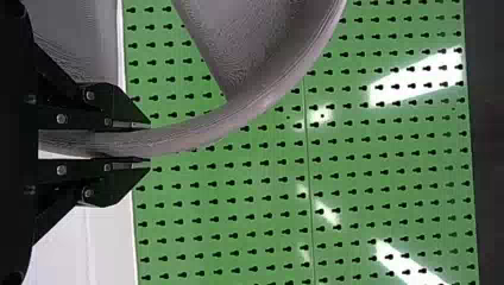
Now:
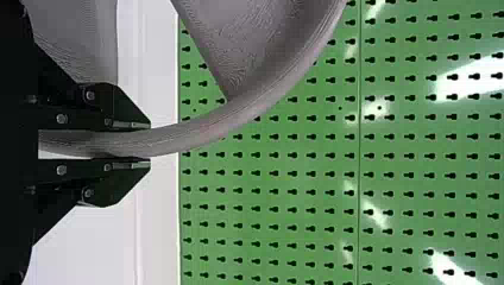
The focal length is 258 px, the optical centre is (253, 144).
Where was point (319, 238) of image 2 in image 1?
[277, 241]
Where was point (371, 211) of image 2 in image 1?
[322, 211]
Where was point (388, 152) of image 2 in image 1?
[332, 155]
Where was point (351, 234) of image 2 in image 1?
[306, 234]
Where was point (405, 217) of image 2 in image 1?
[351, 213]
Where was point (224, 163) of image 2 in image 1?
[179, 176]
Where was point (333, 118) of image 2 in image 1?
[282, 126]
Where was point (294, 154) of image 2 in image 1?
[248, 163]
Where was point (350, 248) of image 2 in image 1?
[305, 247]
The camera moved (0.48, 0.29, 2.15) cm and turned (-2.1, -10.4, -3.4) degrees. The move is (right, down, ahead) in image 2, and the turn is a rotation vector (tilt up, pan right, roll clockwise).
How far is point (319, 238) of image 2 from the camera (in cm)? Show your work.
Same point in image 1: (277, 241)
Lens distortion: small
With the camera's turn undone = (277, 241) rotated by (2.1, 10.4, 3.4) degrees = (319, 236)
Disparity in y = 236 - 238 = -2 px, too small to triangulate
Depth ~ 69.2 cm
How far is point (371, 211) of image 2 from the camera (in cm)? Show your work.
Same point in image 1: (322, 211)
Lens distortion: small
With the camera's turn undone = (322, 211) rotated by (2.1, 10.4, 3.4) degrees = (370, 211)
Disparity in x = 370 - 371 = -1 px, too small to triangulate
Depth ~ 67.7 cm
